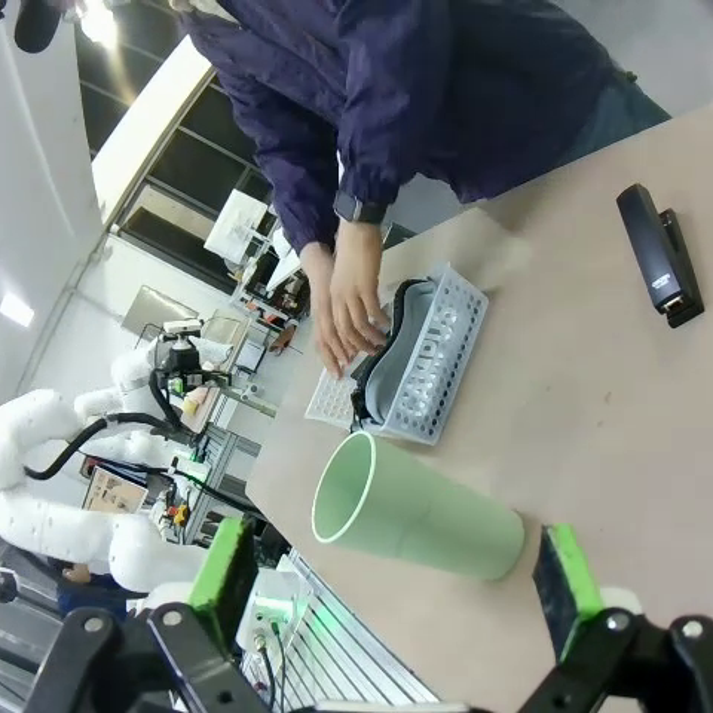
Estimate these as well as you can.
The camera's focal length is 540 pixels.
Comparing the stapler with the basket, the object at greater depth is the basket.
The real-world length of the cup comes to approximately 6.8 in.
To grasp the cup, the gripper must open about 2.8 in.
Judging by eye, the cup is 14.4 in from the camera.
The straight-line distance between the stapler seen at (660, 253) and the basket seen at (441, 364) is 11.8 in.
